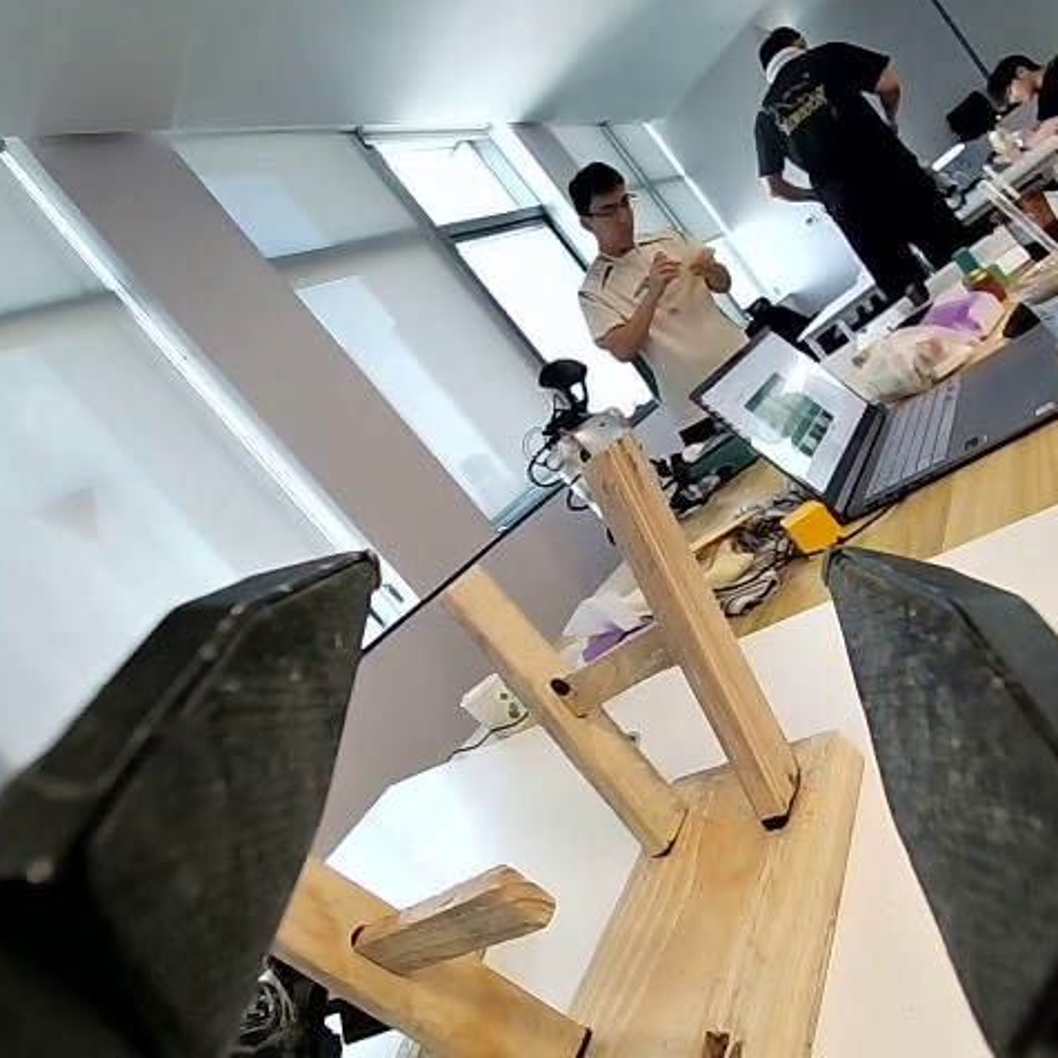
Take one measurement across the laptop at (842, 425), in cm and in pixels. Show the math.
Real size: about 32.8 cm
Edge pixels: (728, 428), (1044, 422)
Size in the image = sqrt((1044 - 728)^2 + (428 - 422)^2) = 316 px
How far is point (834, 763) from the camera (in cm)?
37.6
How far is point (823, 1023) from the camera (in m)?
0.272
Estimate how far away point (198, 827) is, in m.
0.062
